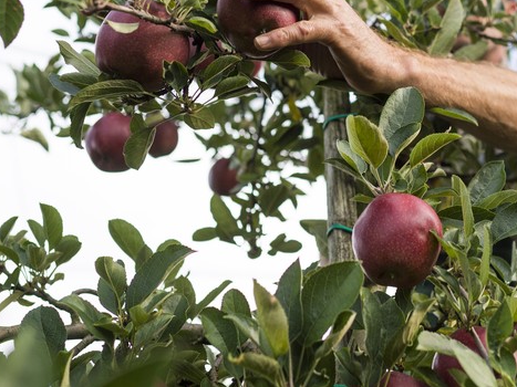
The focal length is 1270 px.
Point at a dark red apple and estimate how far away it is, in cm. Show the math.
Location: (140, 48)
Edge pixels: (95, 48), (193, 48)
Size in the image = 193 − 95 = 98 px
True size ≈ 7.7 cm
Distance = focal length × true size ÷ size in the image = 1270 × 7.7 ÷ 98 = 99.8 cm
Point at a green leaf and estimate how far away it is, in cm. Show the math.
Location: (329, 296)
Edge pixels: (303, 341), (351, 262)
Size in the image = √((351 − 303)² + (341 − 262)²) = 92 px
True size ≈ 6.4 cm
Distance = focal length × true size ÷ size in the image = 1270 × 6.4 ÷ 92 = 88.3 cm
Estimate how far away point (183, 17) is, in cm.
97.9
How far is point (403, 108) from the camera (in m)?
1.020
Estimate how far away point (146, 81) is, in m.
1.014
